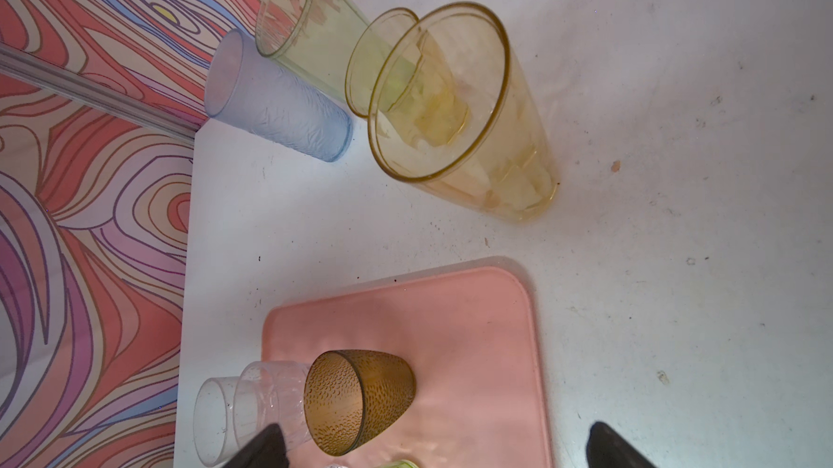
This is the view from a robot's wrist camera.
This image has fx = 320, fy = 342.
How far to the side of the end effector does the tall pale blue rippled tumbler near <256, 95> lie, in centimeters? Tell me briefly. From here, 16.4 cm to the left.
What distance lies between the salmon-pink rectangular tray near <453, 321> and the tips of the gripper, in centimeters? Tell me briefly. 19.3 cm, roughly.
How far in front of the end effector tip, along its axis, is the tall pale blue rippled tumbler near <256, 95>, in centimeters? Answer in a sentence. It's 27.9 cm.
